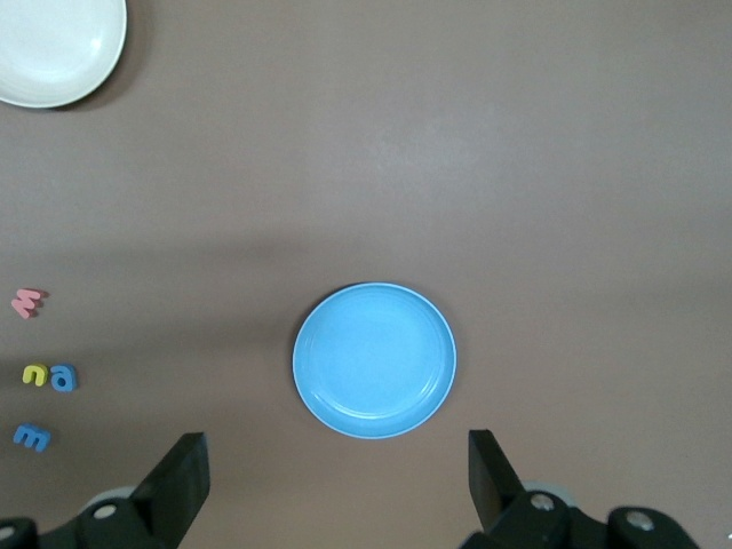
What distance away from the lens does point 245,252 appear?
52.4cm

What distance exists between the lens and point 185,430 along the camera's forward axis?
0.556 meters

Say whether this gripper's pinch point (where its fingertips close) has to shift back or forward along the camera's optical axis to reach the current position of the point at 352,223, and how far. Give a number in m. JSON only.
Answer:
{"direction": "forward", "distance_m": 0.362}

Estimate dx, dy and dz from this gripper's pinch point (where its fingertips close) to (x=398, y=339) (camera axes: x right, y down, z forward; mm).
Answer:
(48, 18, 382)

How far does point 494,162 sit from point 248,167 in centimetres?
28.8

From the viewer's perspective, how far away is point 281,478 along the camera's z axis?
1.890 ft

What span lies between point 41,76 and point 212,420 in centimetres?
43.5

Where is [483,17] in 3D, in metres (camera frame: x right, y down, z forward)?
(0.130, -0.293, 0.497)

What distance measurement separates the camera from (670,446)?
602 mm

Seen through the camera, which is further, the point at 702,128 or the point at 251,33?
the point at 702,128

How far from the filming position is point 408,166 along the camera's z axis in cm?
51.9

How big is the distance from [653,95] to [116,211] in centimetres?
64.6

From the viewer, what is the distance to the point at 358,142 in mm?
511

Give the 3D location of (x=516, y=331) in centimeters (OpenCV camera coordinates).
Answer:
(18.7, 7.0, 56.1)

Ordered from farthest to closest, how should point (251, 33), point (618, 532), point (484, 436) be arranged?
point (251, 33) > point (484, 436) > point (618, 532)

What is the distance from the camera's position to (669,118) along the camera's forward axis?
0.527 metres

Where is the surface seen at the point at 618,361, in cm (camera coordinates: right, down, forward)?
(32.7, 11.3, 57.7)

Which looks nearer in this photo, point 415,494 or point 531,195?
point 531,195

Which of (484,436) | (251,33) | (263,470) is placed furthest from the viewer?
(263,470)

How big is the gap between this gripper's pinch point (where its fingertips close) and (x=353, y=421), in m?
0.408

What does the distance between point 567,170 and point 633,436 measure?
0.371m

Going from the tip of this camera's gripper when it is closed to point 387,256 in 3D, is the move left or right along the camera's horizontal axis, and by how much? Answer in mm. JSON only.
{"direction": "right", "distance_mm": 33}

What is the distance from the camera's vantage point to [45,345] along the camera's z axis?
0.528 meters

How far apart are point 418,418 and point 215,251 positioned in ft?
1.050

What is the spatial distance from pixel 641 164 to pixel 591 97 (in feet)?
0.335

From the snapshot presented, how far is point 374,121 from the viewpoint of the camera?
508mm
